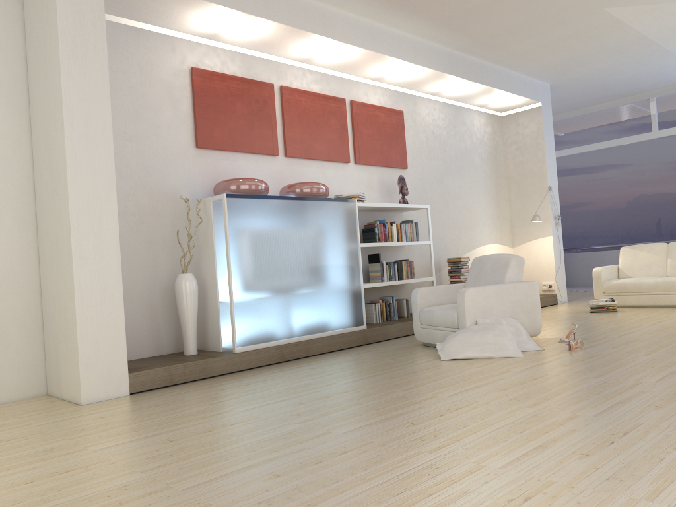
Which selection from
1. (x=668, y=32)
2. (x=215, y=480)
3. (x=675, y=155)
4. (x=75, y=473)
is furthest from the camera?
(x=675, y=155)

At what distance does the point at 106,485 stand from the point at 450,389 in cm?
215

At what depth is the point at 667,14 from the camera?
23.1ft

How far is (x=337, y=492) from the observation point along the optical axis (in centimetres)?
220

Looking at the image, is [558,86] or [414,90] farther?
[558,86]

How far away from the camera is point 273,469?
8.23ft

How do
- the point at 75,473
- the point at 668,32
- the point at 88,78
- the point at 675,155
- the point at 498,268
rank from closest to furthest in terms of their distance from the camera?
the point at 75,473, the point at 88,78, the point at 498,268, the point at 668,32, the point at 675,155

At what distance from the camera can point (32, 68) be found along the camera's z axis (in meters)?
4.63

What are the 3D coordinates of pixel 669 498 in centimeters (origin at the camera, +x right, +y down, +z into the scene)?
(109, 81, 194)

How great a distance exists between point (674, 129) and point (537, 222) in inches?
130

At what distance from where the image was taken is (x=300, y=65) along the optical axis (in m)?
6.76

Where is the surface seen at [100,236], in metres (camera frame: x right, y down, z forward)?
(-1.75, -0.12, 4.31)

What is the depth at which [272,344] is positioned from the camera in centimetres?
537

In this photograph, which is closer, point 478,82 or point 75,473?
point 75,473

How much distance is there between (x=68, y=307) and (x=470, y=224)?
624 cm

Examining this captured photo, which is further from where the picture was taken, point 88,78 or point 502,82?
point 502,82

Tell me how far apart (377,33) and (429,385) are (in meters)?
4.33

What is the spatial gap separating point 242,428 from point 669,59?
8697 mm

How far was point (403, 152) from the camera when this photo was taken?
791 centimetres

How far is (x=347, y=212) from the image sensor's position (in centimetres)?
617

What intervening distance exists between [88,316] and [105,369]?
41cm

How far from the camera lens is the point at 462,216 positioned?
8.85 meters

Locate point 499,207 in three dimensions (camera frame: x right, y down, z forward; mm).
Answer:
(2648, -753, 9605)
